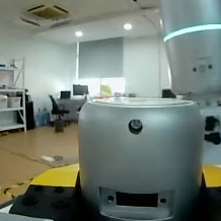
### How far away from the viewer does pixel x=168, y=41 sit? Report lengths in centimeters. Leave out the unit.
25.2

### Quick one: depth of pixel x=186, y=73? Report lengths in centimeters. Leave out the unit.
23.8

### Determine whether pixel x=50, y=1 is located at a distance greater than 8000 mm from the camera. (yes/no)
No.

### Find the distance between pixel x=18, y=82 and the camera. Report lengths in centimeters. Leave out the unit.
513.0

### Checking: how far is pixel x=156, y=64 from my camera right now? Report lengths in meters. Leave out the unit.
5.327

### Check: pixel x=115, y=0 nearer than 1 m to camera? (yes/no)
No.

